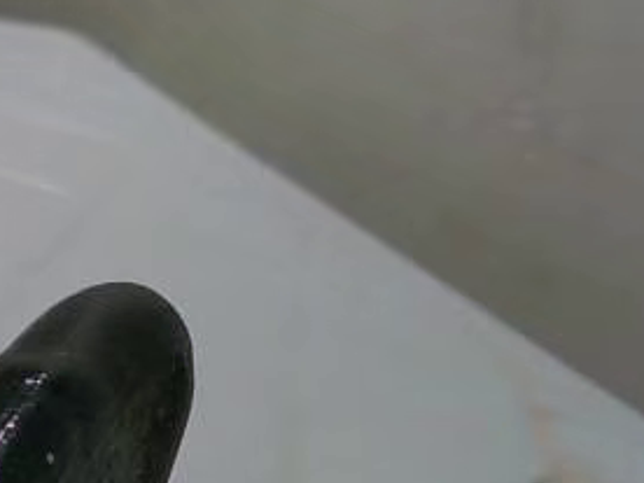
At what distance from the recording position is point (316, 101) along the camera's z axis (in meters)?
0.829

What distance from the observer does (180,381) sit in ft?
0.333

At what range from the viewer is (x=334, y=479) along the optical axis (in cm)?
31.3

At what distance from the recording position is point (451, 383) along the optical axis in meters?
0.404

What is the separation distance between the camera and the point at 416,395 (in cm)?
38.4

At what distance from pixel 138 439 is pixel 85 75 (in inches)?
28.15

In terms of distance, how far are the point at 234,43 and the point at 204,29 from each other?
4.9 cm

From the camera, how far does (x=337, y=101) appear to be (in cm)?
81.7

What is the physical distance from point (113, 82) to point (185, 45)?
0.625ft

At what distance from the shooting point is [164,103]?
0.762 m

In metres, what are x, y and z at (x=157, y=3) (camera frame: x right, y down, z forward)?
(-0.162, -0.240, 0.979)

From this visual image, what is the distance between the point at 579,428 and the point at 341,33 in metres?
0.500

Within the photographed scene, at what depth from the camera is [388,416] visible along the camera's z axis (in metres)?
0.361

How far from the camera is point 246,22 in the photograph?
88.1cm

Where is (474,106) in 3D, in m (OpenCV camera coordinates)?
(0.125, -0.109, 0.754)

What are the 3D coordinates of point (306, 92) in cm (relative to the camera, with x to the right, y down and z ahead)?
(-1.0, -13.1, 83.4)
